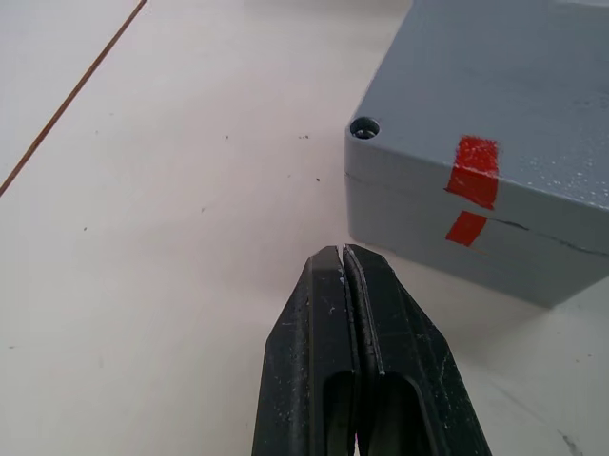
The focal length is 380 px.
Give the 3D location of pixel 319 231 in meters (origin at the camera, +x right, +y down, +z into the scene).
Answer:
(0.006, 0.002, 0.146)

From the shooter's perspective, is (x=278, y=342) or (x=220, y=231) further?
(x=220, y=231)

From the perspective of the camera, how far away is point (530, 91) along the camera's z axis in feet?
0.320

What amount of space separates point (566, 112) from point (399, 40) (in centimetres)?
5.0

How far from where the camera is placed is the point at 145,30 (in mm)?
224

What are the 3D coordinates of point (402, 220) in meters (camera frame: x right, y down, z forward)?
(0.029, -0.002, 0.113)

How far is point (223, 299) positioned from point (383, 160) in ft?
0.258

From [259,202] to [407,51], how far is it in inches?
3.12

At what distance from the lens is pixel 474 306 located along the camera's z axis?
0.127 metres

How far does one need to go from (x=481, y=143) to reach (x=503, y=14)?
0.177 ft

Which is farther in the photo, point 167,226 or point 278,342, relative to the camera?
point 167,226

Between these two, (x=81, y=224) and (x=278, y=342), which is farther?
(x=81, y=224)

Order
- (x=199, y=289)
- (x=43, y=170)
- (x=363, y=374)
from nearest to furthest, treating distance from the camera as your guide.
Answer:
(x=363, y=374)
(x=199, y=289)
(x=43, y=170)

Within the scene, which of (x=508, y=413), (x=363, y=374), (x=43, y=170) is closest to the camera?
(x=363, y=374)

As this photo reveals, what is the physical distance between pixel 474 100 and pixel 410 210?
33mm

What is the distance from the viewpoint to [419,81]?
0.103 metres

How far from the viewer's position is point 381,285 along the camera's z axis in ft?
0.241

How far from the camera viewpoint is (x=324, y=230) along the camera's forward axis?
14.5 cm

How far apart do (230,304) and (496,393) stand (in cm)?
9.2

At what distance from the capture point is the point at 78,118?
19.3cm

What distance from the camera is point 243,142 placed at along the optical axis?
6.79 inches

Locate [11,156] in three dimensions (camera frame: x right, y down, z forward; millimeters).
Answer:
(-147, -35, 185)

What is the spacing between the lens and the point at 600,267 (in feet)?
0.313
